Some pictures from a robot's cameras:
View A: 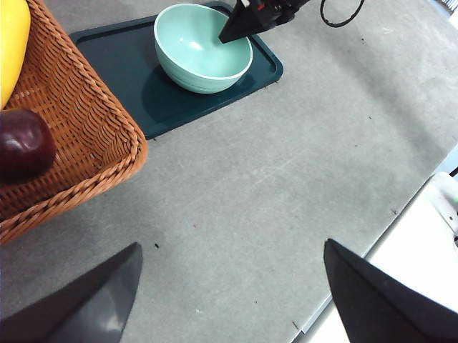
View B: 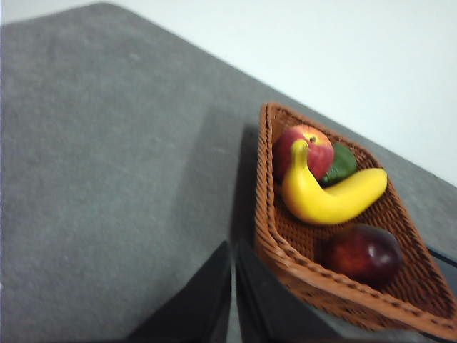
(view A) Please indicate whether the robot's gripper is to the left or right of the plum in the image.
Right
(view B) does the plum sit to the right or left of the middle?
Right
